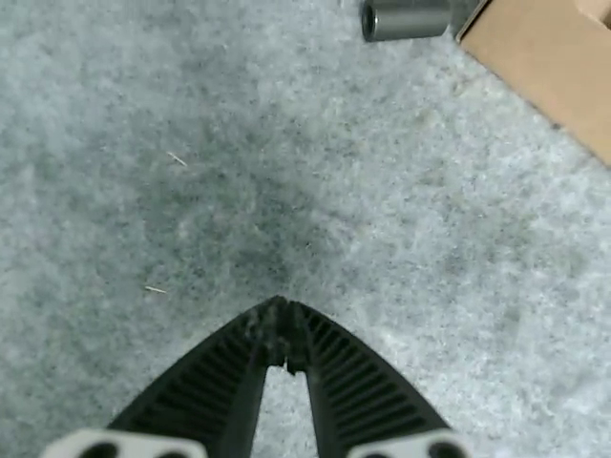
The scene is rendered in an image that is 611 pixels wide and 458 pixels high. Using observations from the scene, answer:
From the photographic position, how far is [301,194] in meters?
0.169

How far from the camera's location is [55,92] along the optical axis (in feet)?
0.539

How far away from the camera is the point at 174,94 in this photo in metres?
0.171

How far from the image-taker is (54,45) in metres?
0.169

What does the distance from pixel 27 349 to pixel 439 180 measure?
0.163 meters

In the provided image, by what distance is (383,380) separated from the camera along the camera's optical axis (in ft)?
0.310

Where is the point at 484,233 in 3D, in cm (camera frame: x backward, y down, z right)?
(-17.8, 0.1, 6.9)

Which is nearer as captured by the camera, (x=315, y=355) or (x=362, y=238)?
(x=315, y=355)

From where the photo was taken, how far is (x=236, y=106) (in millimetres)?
174

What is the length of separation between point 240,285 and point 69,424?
6.9 cm

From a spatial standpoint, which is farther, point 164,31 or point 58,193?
point 164,31

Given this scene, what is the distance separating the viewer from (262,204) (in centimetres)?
16.4

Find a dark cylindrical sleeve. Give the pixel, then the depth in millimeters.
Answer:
(406,19), 182 millimeters

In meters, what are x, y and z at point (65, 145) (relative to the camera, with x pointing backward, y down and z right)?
(-0.159, -0.031, -0.093)

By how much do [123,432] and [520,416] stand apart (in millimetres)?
146

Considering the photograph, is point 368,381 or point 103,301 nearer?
point 368,381

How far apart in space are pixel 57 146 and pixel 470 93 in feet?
0.559

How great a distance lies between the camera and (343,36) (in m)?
0.189
